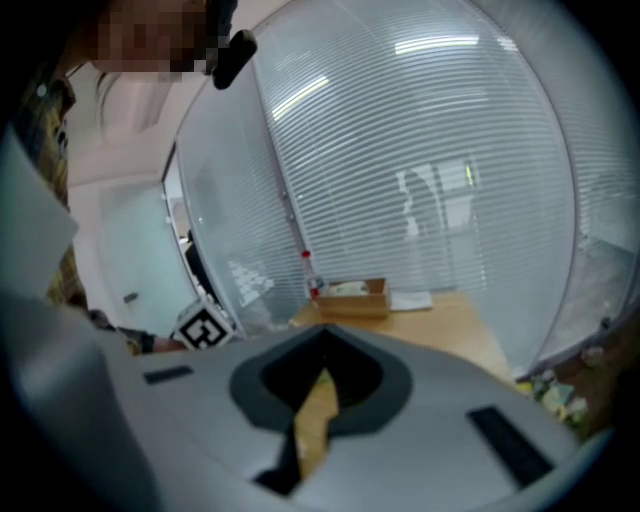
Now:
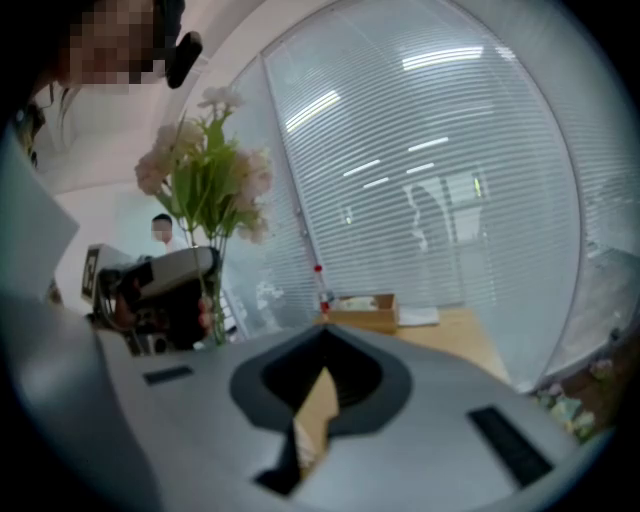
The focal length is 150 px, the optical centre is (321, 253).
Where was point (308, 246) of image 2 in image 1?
[295, 231]
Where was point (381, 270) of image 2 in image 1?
[371, 257]
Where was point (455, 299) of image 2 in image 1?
[445, 285]
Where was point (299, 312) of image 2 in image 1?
[289, 301]
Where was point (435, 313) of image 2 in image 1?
[428, 298]
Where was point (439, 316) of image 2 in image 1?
[432, 300]
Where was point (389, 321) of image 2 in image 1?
[381, 306]
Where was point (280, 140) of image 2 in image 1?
[265, 126]
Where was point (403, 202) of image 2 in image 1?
[394, 189]
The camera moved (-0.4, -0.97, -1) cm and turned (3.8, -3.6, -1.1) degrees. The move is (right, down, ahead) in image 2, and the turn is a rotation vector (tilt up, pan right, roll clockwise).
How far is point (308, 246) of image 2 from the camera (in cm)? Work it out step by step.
Match in image 1: (295, 231)
Lens distortion: small
With the camera's turn undone = (295, 231) rotated by (-3.8, 3.6, 1.1) degrees = (305, 241)
Parallax in y = 241 − 246 = -5 px, too small to triangulate
Estimated depth ≈ 62.6 cm
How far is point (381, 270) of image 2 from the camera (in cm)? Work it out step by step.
Match in image 1: (371, 257)
Lens distortion: small
With the camera's turn undone = (371, 257) rotated by (-3.8, 3.6, 1.1) degrees = (382, 268)
Parallax in y = 268 − 270 = -2 px, too small to triangulate
Estimated depth ≈ 51.9 cm
